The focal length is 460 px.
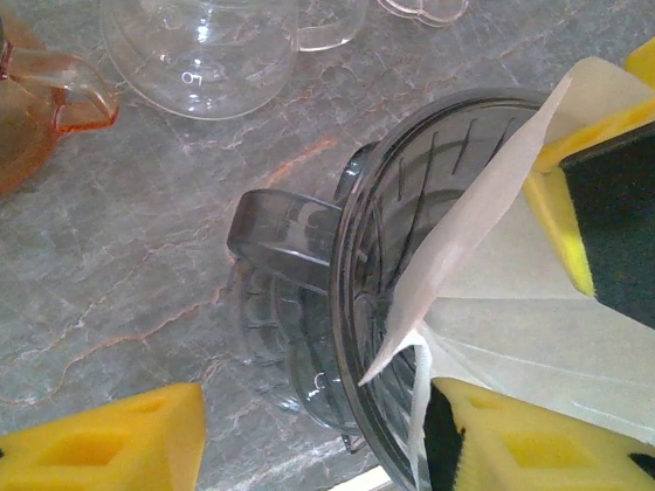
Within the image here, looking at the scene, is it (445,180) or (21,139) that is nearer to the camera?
(445,180)

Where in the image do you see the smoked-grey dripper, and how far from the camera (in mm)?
(394, 198), 112 mm

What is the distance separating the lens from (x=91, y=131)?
0.786 ft

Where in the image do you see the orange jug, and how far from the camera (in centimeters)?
(20, 128), 21.7 centimeters

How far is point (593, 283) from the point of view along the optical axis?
0.344 feet

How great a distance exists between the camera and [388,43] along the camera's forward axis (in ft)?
1.027

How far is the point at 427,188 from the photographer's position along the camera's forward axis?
121mm

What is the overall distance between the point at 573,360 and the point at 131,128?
0.232 meters

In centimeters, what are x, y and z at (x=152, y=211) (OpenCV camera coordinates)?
(-9.5, -1.9, 24.4)

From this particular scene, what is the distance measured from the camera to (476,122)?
0.114 m

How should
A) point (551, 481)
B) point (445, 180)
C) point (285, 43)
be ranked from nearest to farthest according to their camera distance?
1. point (551, 481)
2. point (445, 180)
3. point (285, 43)

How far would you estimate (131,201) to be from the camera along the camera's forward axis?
0.241 meters

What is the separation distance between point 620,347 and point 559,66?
306mm

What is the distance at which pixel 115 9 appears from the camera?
25.3 centimetres

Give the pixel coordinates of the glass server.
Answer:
(207,46)

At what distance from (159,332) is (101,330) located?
0.028 m

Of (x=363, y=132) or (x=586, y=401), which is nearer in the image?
(x=586, y=401)

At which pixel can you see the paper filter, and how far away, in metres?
(523, 303), 0.139 metres

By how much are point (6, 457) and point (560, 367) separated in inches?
5.23

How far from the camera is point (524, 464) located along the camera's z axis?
0.241ft

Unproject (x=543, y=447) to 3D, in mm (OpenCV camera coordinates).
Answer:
(33, 31, 73)
